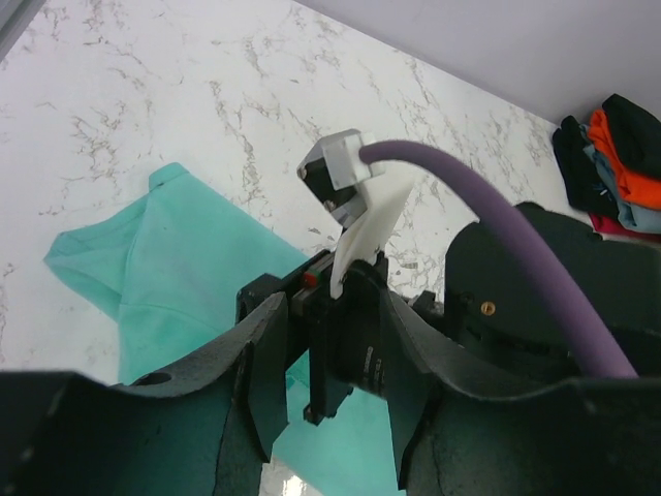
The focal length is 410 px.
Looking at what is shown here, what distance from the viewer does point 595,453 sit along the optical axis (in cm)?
3.1

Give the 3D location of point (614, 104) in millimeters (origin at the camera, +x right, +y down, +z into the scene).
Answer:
(491, -256, 706)

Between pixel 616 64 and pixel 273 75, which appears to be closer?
pixel 273 75

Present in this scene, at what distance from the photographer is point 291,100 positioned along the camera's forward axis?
1.747 feet

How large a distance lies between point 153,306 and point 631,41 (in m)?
0.800

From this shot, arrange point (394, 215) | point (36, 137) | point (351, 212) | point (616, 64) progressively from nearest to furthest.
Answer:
point (351, 212)
point (394, 215)
point (36, 137)
point (616, 64)

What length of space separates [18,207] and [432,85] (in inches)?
23.54

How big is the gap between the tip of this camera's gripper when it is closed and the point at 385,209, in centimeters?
6.3

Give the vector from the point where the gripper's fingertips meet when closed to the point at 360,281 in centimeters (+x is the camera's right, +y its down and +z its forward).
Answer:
(1.4, -0.3, 5.5)

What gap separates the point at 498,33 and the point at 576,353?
2.344 feet

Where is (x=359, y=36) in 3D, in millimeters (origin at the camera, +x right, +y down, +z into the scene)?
(39, -346, 652)

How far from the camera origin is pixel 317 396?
0.214 metres

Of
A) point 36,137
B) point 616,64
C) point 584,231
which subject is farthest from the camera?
point 616,64

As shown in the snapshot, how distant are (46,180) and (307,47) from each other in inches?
15.42

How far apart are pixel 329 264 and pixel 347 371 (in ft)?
0.185

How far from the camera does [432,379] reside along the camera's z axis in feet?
0.233

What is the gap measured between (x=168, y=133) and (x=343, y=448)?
0.370 m

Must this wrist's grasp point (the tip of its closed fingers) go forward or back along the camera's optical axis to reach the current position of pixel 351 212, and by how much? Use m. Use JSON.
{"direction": "forward", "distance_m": 0.037}

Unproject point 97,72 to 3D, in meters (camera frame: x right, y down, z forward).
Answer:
(-0.259, -0.192, 0.434)

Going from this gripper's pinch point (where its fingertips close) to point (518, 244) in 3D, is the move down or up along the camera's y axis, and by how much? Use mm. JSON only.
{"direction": "up", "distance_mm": 20}

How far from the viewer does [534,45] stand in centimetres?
66.4

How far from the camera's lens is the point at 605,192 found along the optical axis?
26.41 inches

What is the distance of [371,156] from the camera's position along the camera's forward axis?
0.156 metres

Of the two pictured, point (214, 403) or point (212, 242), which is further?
point (212, 242)

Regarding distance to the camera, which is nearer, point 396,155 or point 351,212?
point 396,155

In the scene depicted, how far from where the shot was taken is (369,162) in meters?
0.162

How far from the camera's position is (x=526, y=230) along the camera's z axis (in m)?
0.091
